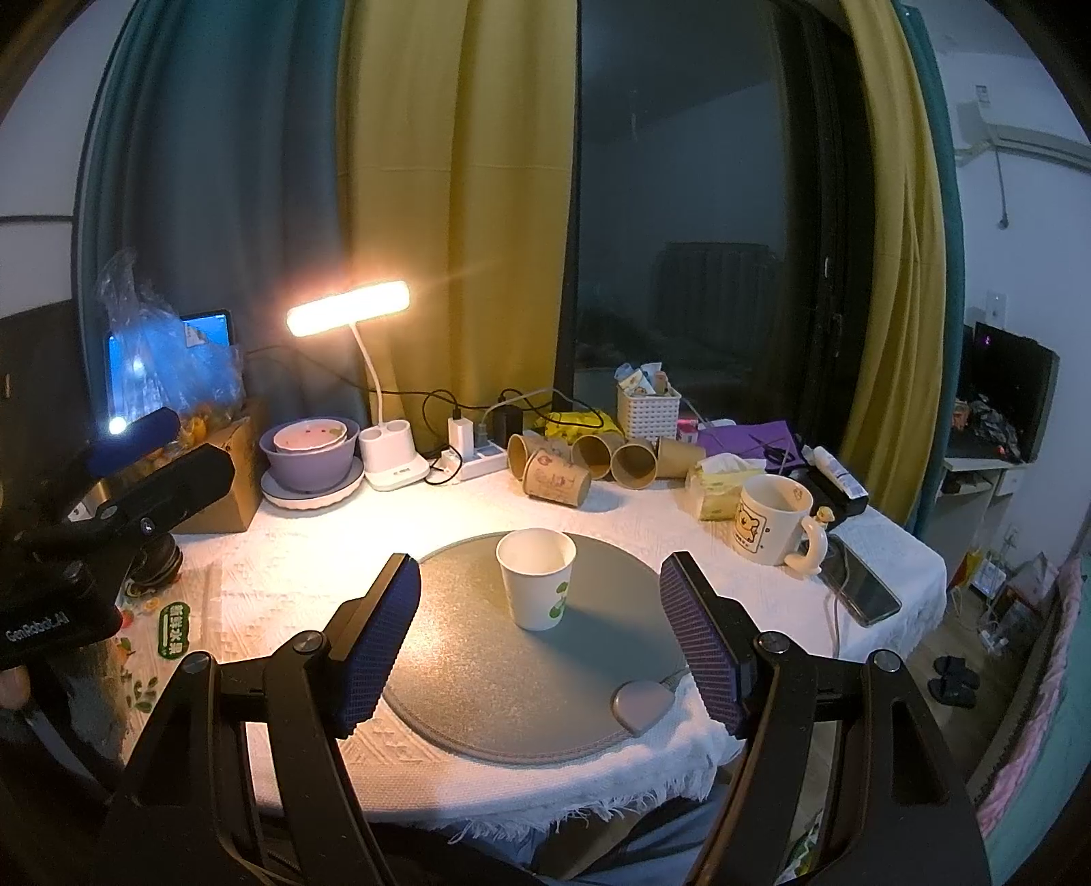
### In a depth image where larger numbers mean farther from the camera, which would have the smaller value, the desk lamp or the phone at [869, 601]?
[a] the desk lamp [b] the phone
b

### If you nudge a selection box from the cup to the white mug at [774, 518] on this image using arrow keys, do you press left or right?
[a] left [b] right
b

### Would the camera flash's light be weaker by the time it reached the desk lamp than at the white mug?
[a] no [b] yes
b

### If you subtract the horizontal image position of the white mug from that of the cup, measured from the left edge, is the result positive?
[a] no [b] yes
a

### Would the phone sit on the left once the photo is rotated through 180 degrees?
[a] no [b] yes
b

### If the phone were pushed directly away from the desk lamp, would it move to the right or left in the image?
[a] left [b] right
b

